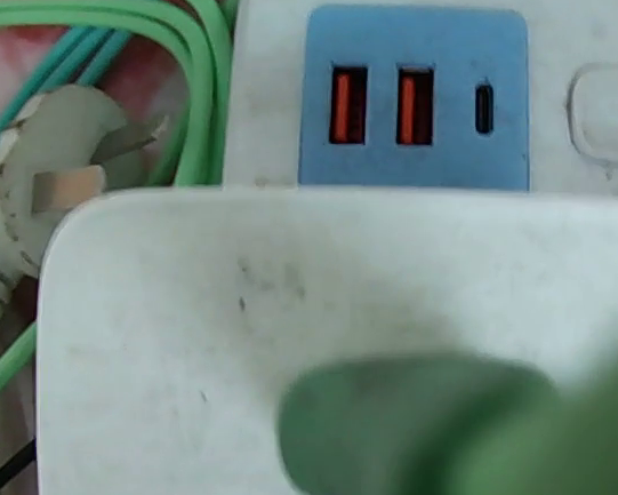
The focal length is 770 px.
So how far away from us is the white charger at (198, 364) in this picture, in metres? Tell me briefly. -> Roughly 0.052 metres from the viewpoint.
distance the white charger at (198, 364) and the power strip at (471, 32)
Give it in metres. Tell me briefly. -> I get 0.081 metres.
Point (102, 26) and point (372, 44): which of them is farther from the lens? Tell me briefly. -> Point (102, 26) lies farther out.
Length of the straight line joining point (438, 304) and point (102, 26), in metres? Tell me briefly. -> That's roughly 0.113 metres.
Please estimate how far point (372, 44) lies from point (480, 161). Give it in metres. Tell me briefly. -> Around 0.025 metres, point to point.
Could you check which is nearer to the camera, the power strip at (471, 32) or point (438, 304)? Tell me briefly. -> Pretty sure it's point (438, 304).
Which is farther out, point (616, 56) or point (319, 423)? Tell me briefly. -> Point (616, 56) is the more distant one.
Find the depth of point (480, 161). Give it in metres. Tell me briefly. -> Somewhere near 0.111 metres.
